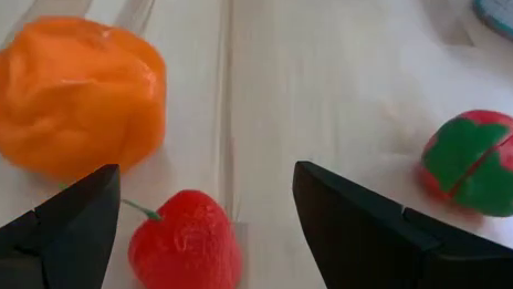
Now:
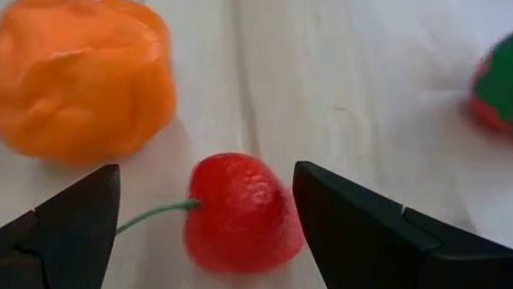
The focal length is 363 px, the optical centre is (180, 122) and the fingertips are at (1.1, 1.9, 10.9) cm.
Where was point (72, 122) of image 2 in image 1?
[68, 143]
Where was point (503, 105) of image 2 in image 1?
[444, 176]
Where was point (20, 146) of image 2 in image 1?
[16, 157]
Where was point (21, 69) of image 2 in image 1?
[30, 89]
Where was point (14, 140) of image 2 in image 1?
[12, 150]
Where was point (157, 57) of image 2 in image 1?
[153, 96]
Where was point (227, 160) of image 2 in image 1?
[192, 197]
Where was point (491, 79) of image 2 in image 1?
[437, 152]
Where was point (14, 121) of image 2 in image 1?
[16, 134]
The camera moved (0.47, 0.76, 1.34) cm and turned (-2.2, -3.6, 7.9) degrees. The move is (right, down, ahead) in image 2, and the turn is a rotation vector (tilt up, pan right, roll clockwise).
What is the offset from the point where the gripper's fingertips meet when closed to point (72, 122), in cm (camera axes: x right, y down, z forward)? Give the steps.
In image 1: (68, 143)
Lens distortion: small
Without the rotation = (68, 143) rotated by (2.2, 3.6, -7.9) degrees = (96, 142)
Shift in x = 96 - 72 = 24 px
Pixels from centre = 96 - 180 = -84 px
Depth = (focal length * move right - pixels from centre * move ahead) / shift = (363 * 0.47 - (-84) * 1.34) / 24 = (170.61 - (-112.56)) / 24 = 283.17 / 24 = 11.8 cm
Right of the camera = (x - centre x) * depth / focal length = (72 - 180) * 11.8 / 363 = -3.5 cm
Down from the camera = (y - centre y) * depth / focal length = (122 - 122) * 11.8 / 363 = 0.0 cm
Offset = (right, down, depth) - fingertips = (-3.5, 0.0, 11.8) - (1.1, 1.9, 10.9) = (-4.6, -1.9, 0.9) cm
Between the fingers? maybe
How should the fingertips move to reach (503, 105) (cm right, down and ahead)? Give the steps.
In image 1: (444, 176)
Lens distortion: small
Without the rotation = (444, 176) rotated by (2.2, 3.6, -7.9) degrees = (484, 124)
Shift in x = 484 - 503 = -19 px
Pixels from centre = 484 - 180 = 304 px
Depth = (focal length * move right - pixels from centre * move ahead) / shift = (363 * 0.47 - 304 * 1.34) / (-19) = (170.61 - 407.36) / (-19) = -236.75 / (-19) = 12.5 cm
Right of the camera ≈ 11.3 cm
Down from the camera ≈ -0.6 cm
Offset = (right, down, depth) - fingertips = (11.3, -0.6, 12.5) - (1.1, 1.9, 10.9) = (10.2, -2.5, 1.6) cm
Between the fingers? no
